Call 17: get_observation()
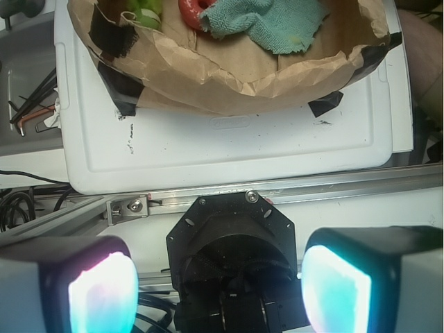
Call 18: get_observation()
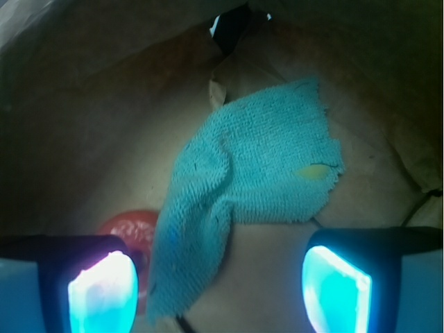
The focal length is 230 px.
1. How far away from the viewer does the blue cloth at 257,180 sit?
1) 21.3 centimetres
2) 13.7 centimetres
2
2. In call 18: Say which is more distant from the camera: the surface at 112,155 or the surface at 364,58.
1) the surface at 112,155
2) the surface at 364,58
1
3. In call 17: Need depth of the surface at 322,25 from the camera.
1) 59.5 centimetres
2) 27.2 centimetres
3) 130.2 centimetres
2
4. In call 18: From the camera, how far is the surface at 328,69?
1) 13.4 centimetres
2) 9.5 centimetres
1
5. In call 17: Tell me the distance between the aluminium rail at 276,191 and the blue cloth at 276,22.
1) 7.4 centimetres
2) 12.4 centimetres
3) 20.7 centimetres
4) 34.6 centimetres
3
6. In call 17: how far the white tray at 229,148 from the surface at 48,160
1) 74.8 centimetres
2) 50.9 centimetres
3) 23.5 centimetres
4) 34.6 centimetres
3
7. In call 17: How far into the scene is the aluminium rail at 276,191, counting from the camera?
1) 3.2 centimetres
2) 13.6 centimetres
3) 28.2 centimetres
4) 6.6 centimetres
3
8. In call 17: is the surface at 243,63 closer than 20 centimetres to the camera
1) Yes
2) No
2
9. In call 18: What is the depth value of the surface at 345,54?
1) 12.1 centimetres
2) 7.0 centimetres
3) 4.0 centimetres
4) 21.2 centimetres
1
